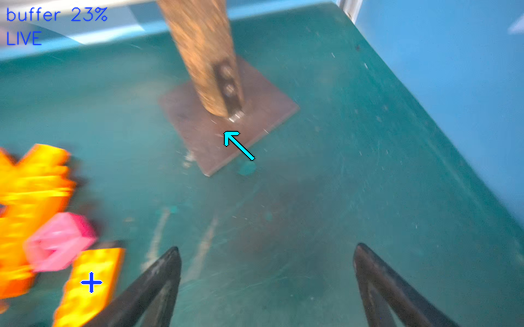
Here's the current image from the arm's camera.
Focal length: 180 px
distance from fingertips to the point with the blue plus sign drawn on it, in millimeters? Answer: 161
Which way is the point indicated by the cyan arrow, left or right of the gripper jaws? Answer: left
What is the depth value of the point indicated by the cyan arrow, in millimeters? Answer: 227
